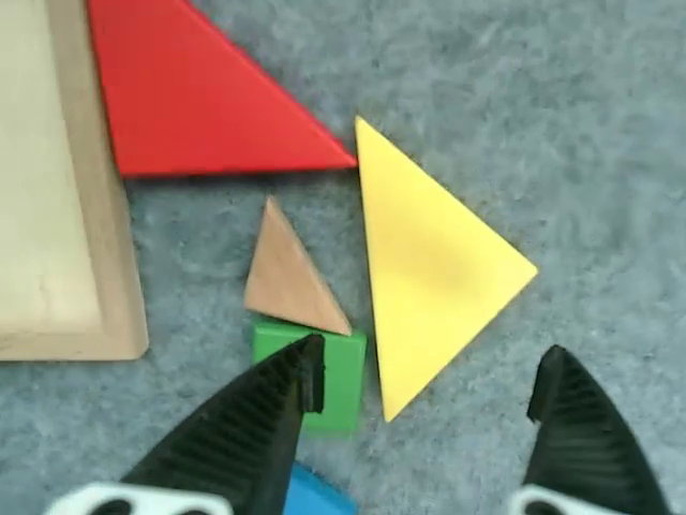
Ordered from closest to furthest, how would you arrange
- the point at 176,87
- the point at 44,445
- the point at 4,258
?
the point at 176,87
the point at 4,258
the point at 44,445

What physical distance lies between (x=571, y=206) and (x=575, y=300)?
0.030 m

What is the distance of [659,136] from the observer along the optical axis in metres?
0.137

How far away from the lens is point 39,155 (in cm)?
13.9

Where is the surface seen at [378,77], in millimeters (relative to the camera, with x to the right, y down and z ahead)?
(6, -50, 135)

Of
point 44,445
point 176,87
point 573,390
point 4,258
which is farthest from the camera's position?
point 44,445

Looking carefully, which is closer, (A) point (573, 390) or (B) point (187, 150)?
(A) point (573, 390)

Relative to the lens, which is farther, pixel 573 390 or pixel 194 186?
pixel 194 186

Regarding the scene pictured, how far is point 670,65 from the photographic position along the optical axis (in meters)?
0.132

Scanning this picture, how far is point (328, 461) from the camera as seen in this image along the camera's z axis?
0.559ft

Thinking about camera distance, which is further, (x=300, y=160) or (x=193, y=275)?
(x=193, y=275)

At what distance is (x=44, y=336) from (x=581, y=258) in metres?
0.166

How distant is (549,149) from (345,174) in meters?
0.059

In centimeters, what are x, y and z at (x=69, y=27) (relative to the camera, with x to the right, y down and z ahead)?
(-7.6, -6.1, 12.7)

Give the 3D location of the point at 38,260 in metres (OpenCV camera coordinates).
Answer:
(-0.097, 0.001, 0.148)

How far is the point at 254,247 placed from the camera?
149 millimetres

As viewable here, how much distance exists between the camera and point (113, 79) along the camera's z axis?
12.8 cm

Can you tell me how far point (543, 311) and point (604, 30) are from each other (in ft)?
0.267

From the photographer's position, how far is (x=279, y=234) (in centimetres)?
13.8

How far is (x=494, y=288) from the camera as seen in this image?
14.0 cm

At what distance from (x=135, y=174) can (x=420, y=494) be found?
5.59 inches

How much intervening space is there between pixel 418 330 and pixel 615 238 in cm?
6.5

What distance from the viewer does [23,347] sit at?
0.496ft
